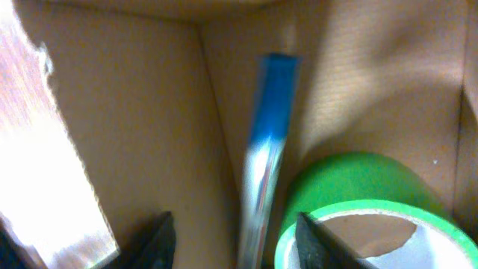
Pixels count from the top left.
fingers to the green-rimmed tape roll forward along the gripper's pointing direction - 0.029 meters
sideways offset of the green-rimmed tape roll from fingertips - 0.060 meters right
